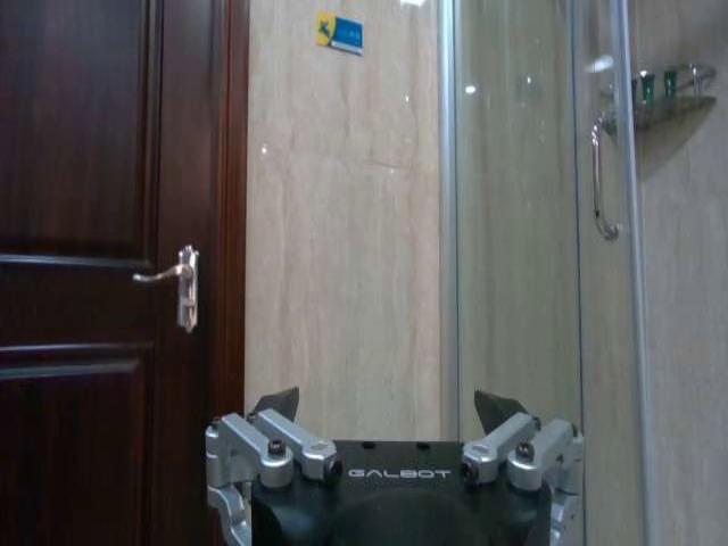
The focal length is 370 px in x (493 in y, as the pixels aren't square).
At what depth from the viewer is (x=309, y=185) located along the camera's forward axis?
0.92 m

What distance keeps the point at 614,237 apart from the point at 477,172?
1.327 ft

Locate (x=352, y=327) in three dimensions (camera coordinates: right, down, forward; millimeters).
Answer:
(-46, 95, 939)

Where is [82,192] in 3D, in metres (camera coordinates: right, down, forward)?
(-0.652, -0.142, 0.829)

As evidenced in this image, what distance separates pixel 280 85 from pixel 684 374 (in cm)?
139.2

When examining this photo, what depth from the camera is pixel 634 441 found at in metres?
0.60

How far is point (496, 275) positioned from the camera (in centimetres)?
87.1

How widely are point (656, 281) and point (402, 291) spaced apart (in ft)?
3.10

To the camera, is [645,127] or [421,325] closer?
[421,325]

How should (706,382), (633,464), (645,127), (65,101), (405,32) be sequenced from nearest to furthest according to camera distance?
1. (633,464)
2. (65,101)
3. (405,32)
4. (706,382)
5. (645,127)

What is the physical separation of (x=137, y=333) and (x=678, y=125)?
67.38 inches

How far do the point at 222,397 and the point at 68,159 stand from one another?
530 millimetres

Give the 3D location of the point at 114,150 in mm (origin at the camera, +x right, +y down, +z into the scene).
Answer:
(-597, -220, 853)

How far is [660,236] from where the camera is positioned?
1.27m

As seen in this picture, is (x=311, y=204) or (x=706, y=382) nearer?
(x=311, y=204)

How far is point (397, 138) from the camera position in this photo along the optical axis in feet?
3.29

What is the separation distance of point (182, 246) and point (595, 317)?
89.7 cm

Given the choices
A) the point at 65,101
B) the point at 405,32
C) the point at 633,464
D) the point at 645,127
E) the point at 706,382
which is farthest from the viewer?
the point at 645,127

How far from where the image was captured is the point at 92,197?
0.83 meters

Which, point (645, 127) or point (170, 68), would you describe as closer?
point (170, 68)

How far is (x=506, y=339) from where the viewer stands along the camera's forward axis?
2.738 feet

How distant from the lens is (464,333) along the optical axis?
0.98m

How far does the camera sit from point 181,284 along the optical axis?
88.6 cm
